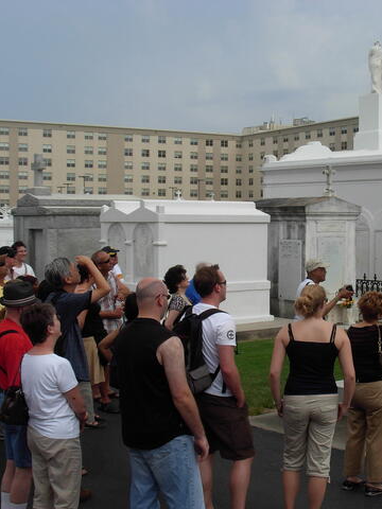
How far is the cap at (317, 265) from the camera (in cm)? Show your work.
Opposite edges: (305, 268), (328, 265)
Actual size: about 24.9 cm
Apparent size = sqrt((328 - 305)^2 + (268 - 265)^2) = 23 px
Focal length: about 880 px
Depth = focal length * actual size / apparent size = 880 * 24.9 / 23 = 952.7 cm
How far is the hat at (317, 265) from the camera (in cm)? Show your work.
Opposite edges: (305, 268), (328, 265)
Actual size: about 25.0 cm
Apparent size = sqrt((328 - 305)^2 + (268 - 265)^2) = 23 px
Depth = focal length * actual size / apparent size = 880 * 25.0 / 23 = 956.5 cm
